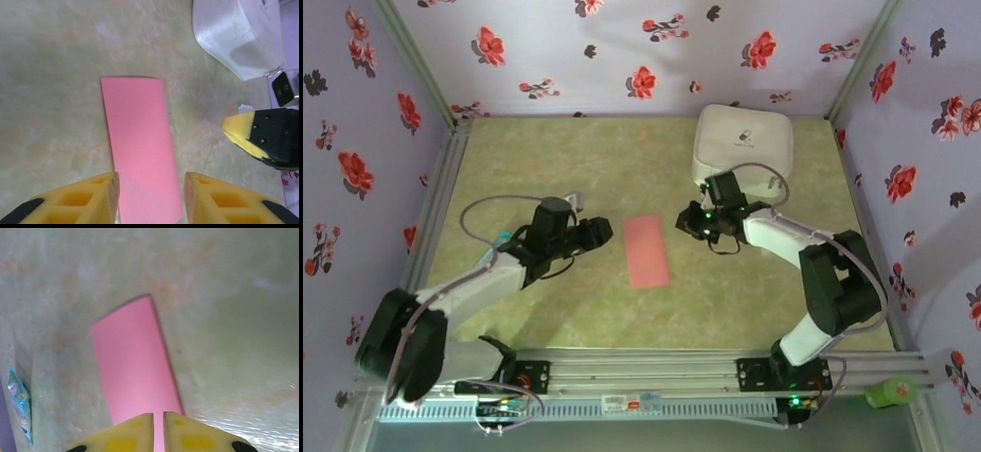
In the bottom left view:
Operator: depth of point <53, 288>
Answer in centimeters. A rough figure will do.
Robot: Around 28 cm.
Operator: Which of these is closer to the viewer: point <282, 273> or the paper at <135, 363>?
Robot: Point <282, 273>, by the look of it.
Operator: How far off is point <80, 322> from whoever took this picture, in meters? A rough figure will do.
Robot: I'd say 0.25 m.
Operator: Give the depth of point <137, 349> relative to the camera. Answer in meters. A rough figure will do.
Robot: About 0.19 m from the camera.
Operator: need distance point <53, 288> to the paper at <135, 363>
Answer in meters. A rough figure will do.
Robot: roughly 0.17 m
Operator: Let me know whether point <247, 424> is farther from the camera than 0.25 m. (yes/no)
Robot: no
